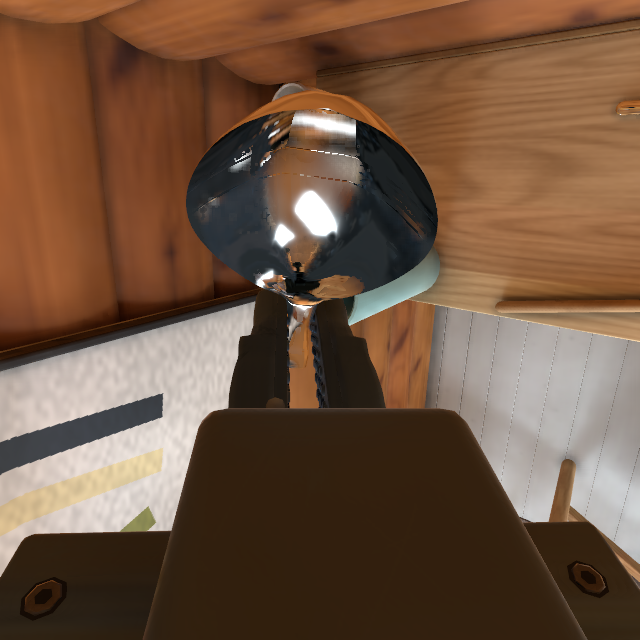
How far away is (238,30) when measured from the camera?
42.7cm

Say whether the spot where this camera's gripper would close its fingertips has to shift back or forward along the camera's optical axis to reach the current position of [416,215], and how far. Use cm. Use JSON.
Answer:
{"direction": "back", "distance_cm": 7.0}

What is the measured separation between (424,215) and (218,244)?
0.06 meters

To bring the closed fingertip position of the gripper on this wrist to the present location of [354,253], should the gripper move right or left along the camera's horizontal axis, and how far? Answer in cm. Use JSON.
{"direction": "right", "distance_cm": 1.8}

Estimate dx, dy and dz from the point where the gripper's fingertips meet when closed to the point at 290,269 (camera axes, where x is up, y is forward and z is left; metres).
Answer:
(0.011, -0.032, 0.001)

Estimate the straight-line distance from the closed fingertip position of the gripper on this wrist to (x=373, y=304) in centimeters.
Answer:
24.5

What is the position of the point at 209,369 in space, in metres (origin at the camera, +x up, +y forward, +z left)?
(-0.075, 0.662, 0.168)

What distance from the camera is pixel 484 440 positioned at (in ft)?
4.89

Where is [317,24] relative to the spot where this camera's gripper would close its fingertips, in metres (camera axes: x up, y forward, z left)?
(0.270, 0.236, -0.006)

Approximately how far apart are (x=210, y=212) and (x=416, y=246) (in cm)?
5.1

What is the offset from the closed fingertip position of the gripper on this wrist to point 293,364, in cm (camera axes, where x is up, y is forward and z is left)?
(-3.6, 14.2, 1.1)

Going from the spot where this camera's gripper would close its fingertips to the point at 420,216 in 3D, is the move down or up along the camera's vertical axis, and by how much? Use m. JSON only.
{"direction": "up", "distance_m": 0.018}

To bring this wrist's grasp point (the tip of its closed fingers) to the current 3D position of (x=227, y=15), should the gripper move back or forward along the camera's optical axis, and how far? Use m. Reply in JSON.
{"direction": "forward", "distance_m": 0.232}

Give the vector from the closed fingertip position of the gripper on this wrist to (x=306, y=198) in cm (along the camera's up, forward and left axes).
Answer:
(2.7, -5.4, -0.5)

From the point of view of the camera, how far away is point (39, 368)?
46.5 cm

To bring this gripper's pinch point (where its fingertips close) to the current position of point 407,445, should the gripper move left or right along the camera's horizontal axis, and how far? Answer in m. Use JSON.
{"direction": "right", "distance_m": 0.017}

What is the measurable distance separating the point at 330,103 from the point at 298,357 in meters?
0.23

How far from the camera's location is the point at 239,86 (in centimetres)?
62.7

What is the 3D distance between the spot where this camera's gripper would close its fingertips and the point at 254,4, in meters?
0.34

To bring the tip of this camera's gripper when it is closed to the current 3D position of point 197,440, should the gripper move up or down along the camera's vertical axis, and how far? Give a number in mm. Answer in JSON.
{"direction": "down", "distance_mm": 17}
